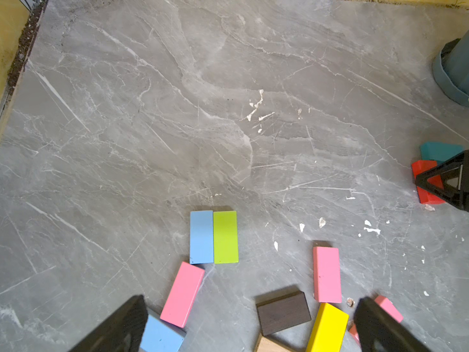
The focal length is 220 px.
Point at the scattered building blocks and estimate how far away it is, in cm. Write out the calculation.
Location: (326, 274)
Edge pixels: (313, 275), (340, 274)
Span in pixels = √((340 − 313)² + (275 − 274)²) = 27 px
True span ≈ 3.3 cm
Distance = focal length × true span ÷ span in pixels = 220 × 3.3 ÷ 27 = 26.9 cm
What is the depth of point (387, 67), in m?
0.394
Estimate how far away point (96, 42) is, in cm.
35.8
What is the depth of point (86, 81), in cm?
33.5
